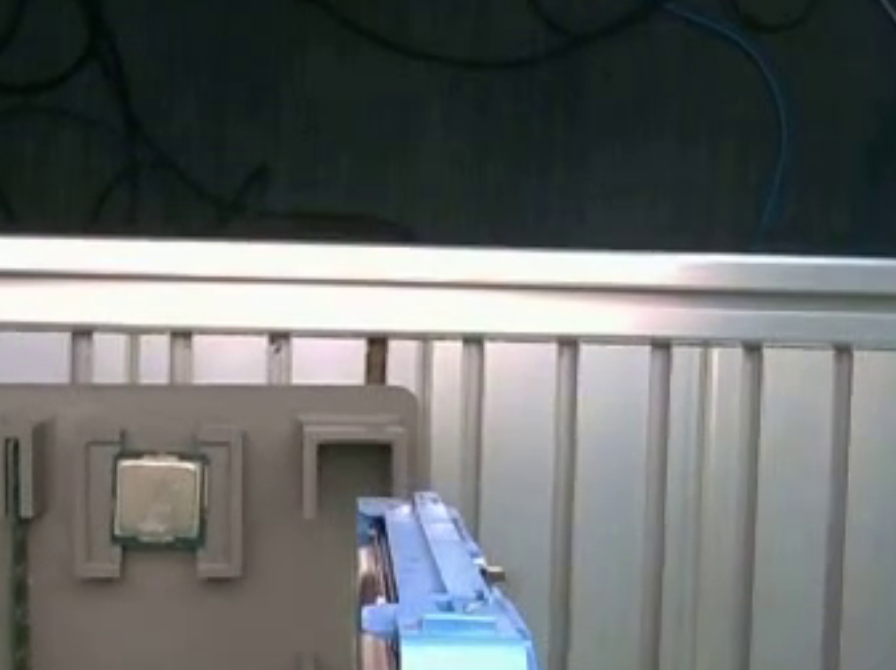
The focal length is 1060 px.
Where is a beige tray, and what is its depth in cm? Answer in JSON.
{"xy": [248, 618], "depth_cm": 42.4}
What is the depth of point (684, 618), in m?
0.447
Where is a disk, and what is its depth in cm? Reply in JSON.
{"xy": [440, 618], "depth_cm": 15.1}
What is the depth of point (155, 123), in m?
1.237
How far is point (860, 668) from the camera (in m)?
0.453
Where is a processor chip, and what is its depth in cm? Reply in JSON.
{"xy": [152, 503], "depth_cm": 40.9}
